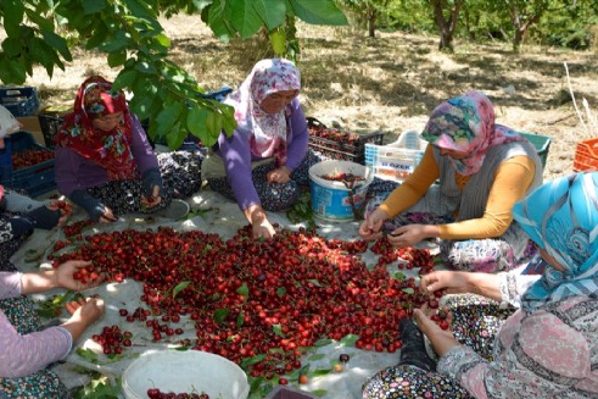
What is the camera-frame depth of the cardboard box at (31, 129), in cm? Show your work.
Edges: (32, 115), (40, 144)
Physical size across the view ~ 31.2 cm
Size in pixels = sqrt((40 - 32)**2 + (144 - 115)**2) = 30 px
Focal length ~ 590 px
Depth = focal length * physical size / size in pixels = 590 * 31.2 / 30 = 613.6 cm
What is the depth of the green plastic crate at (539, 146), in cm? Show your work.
Edges: (521, 132), (545, 166)
Physical size across the view ~ 34.7 cm
Size in pixels = sqrt((545 - 521)**2 + (166 - 132)**2) = 42 px
Depth = focal length * physical size / size in pixels = 590 * 34.7 / 42 = 487.5 cm
